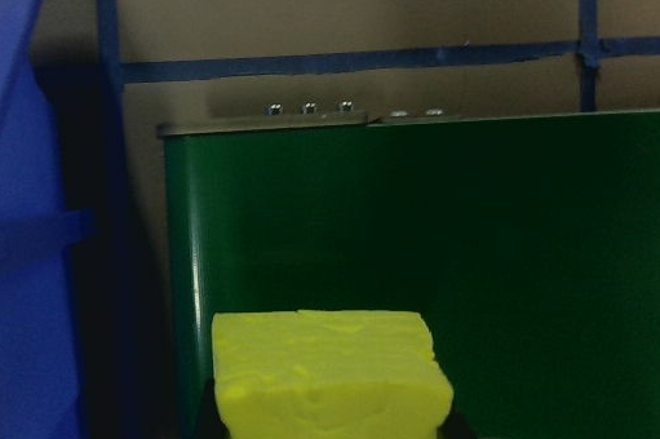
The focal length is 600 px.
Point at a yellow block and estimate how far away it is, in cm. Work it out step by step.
Position in the image: (324, 404)
Opposite edges: (217, 409), (451, 409)
Apparent size = 451 − 217 = 234 px
True size ≈ 5.1 cm
Depth = focal length × true size / apparent size = 600 × 5.1 / 234 = 13.1 cm
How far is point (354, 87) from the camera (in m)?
0.273
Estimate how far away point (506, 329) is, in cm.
22.1
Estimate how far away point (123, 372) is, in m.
0.271
